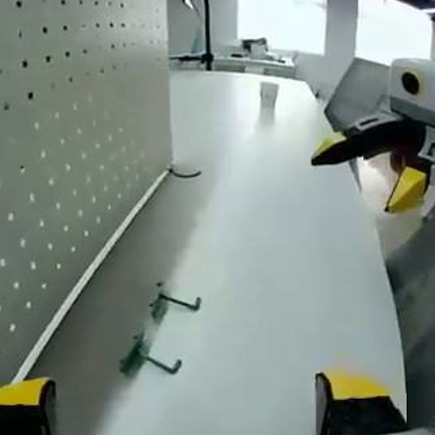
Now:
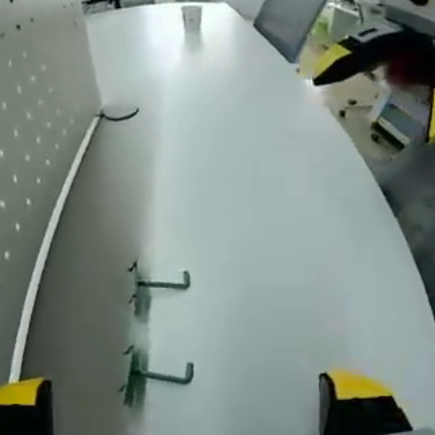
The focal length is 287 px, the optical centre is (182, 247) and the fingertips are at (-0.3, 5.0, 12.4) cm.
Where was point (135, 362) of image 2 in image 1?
[139, 345]
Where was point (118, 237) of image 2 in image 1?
[156, 262]
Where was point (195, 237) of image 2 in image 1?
[216, 274]
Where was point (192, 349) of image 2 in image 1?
[186, 350]
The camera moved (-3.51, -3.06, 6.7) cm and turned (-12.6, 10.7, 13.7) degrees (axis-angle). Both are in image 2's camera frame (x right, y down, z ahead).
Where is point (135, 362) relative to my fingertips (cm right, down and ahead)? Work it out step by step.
In image 1: (139, 345)
Lens distortion: small
With the camera's turn undone = (139, 345) rotated by (12.6, -10.7, -13.7) degrees = (103, 295)
Disparity in y = 295 − 362 = -67 px
Pixels from centre = 295 − 247 = 48 px
Depth = (focal length × move down − pixels from centre × move ahead) / disparity = (287 × (-3.06) − 48 × 6.7) / (-67) = (-878.22 − 321.6) / (-67) = -1199.82 / (-67) = 17.9 cm
Right of the camera ≈ -3.2 cm
Down from the camera ≈ 7.7 cm
From the fingertips = (right, down, depth) − fingertips = (-3.2, 7.7, 17.9) − (-0.3, 5.0, 12.4) = (-2.9, 2.7, 5.5) cm
Between the fingers? no
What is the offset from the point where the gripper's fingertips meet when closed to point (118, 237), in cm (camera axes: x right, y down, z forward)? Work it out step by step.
In image 1: (156, 262)
Lens distortion: small
With the camera's turn undone = (156, 262) rotated by (12.6, -10.7, -13.7) degrees = (97, 211)
Disparity in y = 211 − 237 = -26 px
Pixels from centre = 211 − 247 = -36 px
Depth = (focal length × move down − pixels from centre × move ahead) / disparity = (287 × (-3.06) − (-36) × 6.7) / (-26) = (-878.22 − (-241.2)) / (-26) = -637.02 / (-26) = 24.5 cm
Right of the camera = (x − centre x) × depth / focal length = (118 − 182) × 24.5 / 287 = -5.5 cm
Down from the camera = (y − centre y) × depth / focal length = (237 − 247) × 24.5 / 287 = -0.9 cm
From the fingertips = (right, down, depth) − fingertips = (-5.5, -0.9, 24.5) − (-0.3, 5.0, 12.4) = (-5.2, -5.9, 12.1) cm
Between the fingers? no
